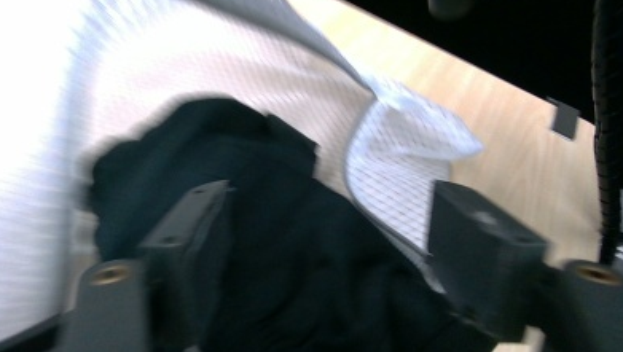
Measured from the camera, the dark garment at pixel [284, 292] is 20.3cm away.
The point at [370, 62] sits 35.0cm from the camera.
Between the point at [399, 201] and the point at [297, 314], the one that lies farther from the camera is the point at [399, 201].
